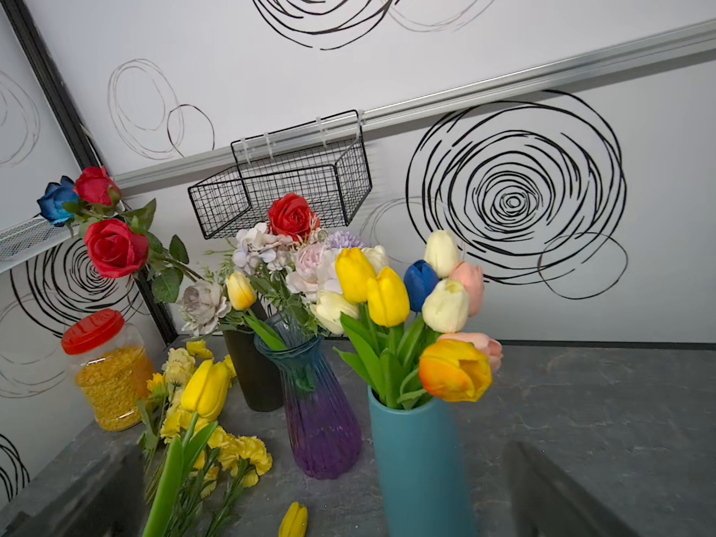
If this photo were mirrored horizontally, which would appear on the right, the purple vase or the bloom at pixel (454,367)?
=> the purple vase
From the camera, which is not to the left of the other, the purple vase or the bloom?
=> the bloom
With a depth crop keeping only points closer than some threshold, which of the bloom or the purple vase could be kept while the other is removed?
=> the bloom
